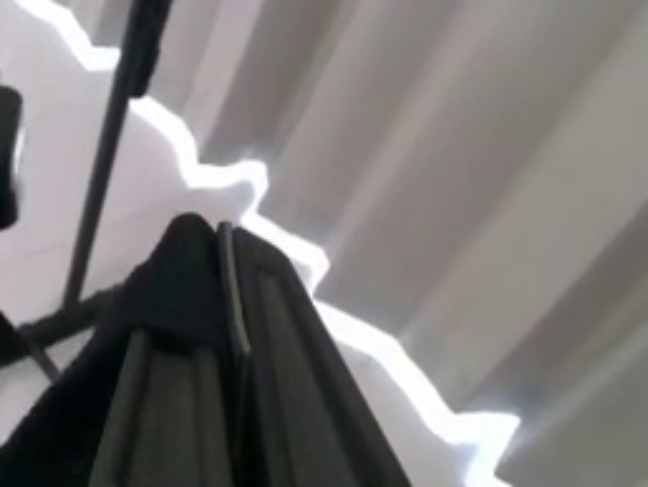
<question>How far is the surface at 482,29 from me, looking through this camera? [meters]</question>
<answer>About 1.11 meters</answer>
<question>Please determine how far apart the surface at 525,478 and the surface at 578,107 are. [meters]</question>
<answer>About 0.51 meters</answer>
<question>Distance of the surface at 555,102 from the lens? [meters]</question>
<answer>About 1.08 meters</answer>
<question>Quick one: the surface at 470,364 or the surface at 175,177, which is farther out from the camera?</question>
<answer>The surface at 175,177</answer>
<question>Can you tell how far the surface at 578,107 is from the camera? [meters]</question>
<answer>About 1.06 meters</answer>
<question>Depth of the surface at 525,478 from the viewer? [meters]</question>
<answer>About 1.21 meters</answer>
